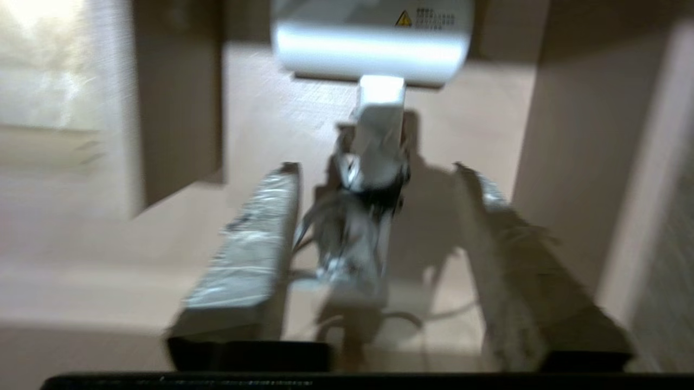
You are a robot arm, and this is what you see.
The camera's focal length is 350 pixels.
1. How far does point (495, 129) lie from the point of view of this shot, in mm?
Somewhere near 280 millimetres.
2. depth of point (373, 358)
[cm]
That's 32.0 centimetres.
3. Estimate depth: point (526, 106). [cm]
Close to 27.2 centimetres.
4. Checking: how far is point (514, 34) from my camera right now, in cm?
It's roughly 26.2 centimetres from the lens.
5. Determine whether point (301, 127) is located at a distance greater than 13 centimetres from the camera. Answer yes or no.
Yes
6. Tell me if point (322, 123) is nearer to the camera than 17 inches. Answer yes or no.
Yes
